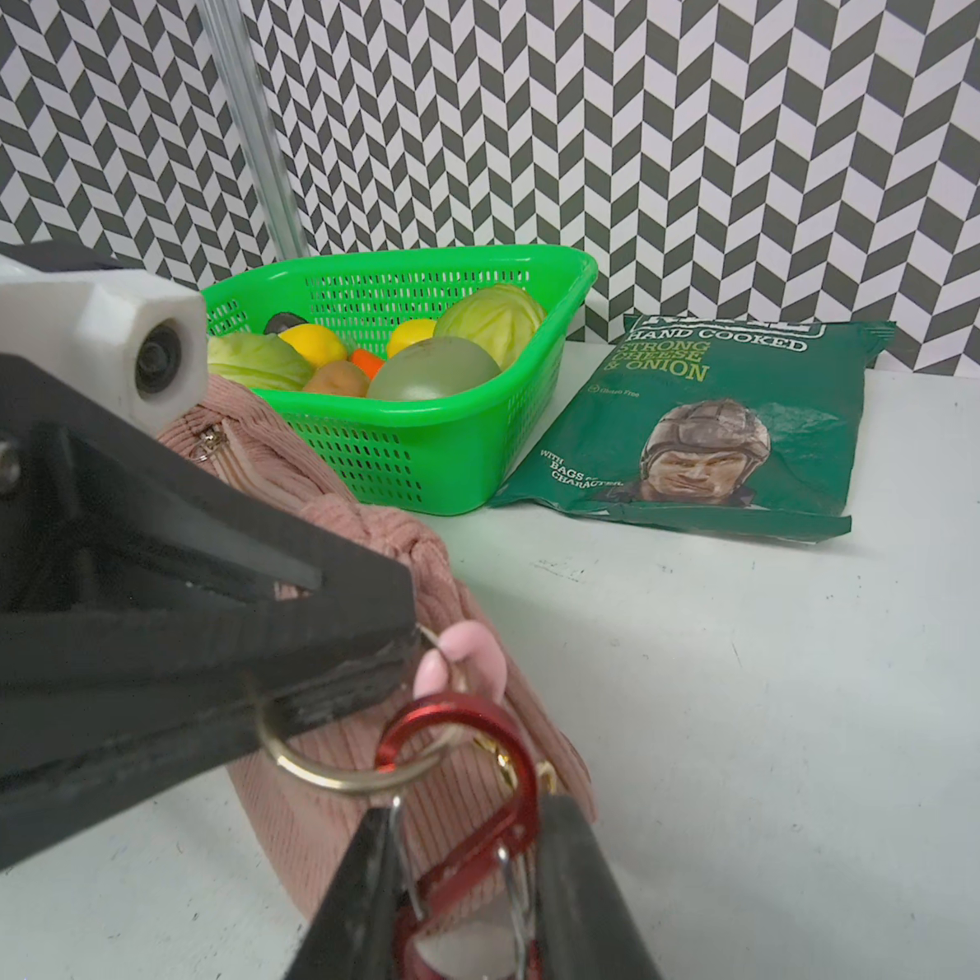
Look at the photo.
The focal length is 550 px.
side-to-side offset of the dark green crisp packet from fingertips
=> right 162 mm
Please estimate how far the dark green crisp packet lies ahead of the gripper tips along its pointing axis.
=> 248 mm
